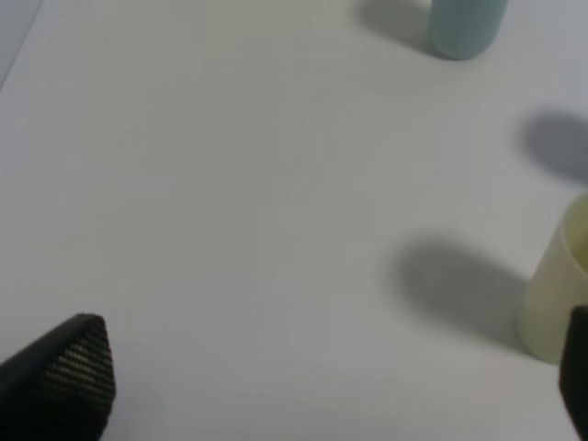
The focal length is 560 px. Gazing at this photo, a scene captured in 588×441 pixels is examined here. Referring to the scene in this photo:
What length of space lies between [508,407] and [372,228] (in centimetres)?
13.7

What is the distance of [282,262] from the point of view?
0.363 metres

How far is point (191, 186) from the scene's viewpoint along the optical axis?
406 millimetres

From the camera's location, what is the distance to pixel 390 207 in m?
0.391

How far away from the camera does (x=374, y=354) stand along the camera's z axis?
32.3 cm

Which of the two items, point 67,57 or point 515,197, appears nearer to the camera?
point 515,197

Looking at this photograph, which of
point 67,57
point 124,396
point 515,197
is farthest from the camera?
point 67,57

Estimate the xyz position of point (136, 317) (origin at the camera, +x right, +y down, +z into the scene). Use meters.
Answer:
(-0.094, 0.061, 0.339)

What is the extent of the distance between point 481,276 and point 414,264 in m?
0.042

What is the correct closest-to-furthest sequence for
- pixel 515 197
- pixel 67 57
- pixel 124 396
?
pixel 124 396 → pixel 515 197 → pixel 67 57

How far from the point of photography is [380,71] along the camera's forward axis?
19.18 inches

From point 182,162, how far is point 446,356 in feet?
0.762

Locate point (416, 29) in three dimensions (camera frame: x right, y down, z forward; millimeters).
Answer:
(115, -173, 521)

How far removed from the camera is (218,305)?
0.344 meters

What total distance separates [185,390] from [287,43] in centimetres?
33.0

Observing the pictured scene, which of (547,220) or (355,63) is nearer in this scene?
(547,220)

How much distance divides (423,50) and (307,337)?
0.299 metres

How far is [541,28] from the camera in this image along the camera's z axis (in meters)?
0.520

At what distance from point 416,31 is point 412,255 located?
0.252 metres

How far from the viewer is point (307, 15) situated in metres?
0.538

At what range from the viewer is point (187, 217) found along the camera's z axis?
388 millimetres

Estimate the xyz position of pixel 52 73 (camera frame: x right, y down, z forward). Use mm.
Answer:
(-209, -125, 492)

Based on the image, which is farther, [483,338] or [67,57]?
[67,57]
